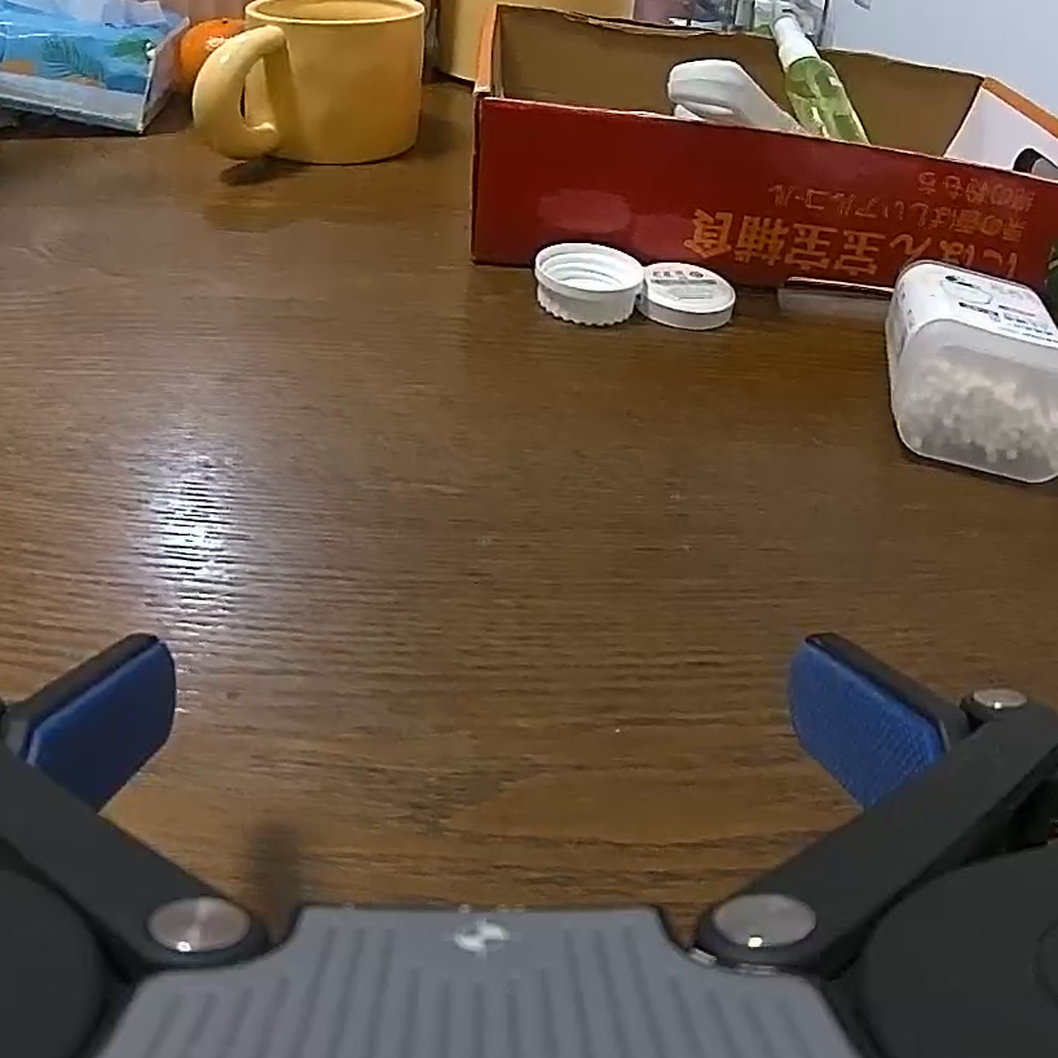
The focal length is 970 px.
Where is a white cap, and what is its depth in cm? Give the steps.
Location: (686, 298)
Edge pixels: (643, 287), (733, 305)
Size in the image = √((733 − 643)² + (305 − 287)²) = 92 px
True size ≈ 3.5 cm
Distance from the camera = focal length × true size ÷ size in the image = 970 × 3.5 ÷ 92 = 36.9 cm
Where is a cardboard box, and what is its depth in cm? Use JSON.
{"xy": [974, 175], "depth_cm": 35.5}
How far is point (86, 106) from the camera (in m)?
0.496
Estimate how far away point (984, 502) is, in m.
0.280
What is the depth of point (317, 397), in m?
0.303
